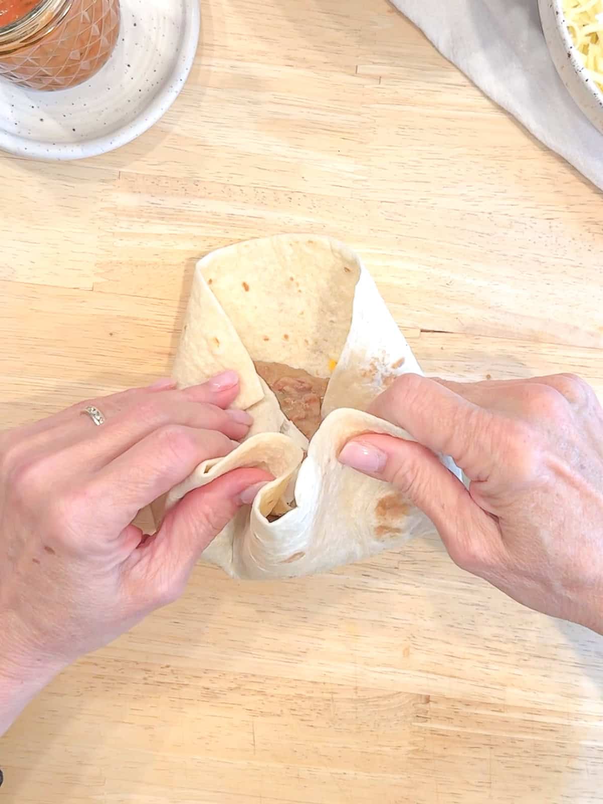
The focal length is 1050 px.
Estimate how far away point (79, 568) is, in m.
0.380
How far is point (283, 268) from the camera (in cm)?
45.6
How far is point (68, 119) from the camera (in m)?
0.466
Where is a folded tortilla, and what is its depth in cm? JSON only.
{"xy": [323, 346], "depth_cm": 45.8}
